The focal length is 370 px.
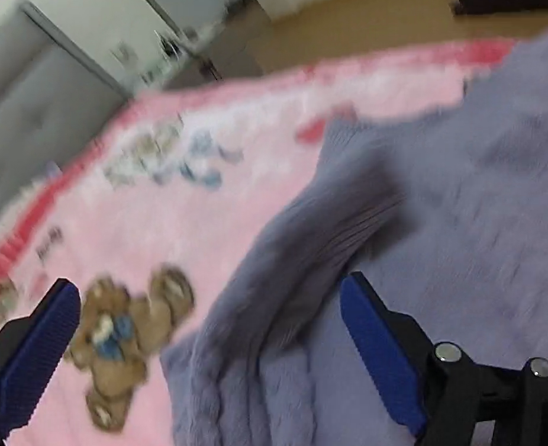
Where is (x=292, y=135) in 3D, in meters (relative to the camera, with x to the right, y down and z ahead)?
(0.025, -0.108, 0.450)

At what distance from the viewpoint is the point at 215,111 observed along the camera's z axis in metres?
0.661

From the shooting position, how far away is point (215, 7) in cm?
325.4

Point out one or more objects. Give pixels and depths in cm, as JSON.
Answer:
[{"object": "sleeve", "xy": [266, 322], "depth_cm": 20.6}]

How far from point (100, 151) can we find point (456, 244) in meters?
0.994

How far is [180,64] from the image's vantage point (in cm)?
129.3

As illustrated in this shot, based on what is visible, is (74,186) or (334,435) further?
(74,186)

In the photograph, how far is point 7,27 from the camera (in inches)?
39.68

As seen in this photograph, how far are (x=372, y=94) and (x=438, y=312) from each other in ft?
1.048

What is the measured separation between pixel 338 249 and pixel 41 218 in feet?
3.009

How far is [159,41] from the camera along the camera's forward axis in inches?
61.95

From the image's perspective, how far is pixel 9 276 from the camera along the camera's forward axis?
747mm

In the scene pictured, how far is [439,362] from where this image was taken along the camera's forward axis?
7.4 centimetres

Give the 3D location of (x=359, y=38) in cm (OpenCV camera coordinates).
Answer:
(43.7, -85.5, 155.2)

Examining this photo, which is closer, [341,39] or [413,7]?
[413,7]

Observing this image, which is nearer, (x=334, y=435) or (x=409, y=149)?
(x=334, y=435)

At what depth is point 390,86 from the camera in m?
0.407

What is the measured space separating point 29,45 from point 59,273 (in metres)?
1.094
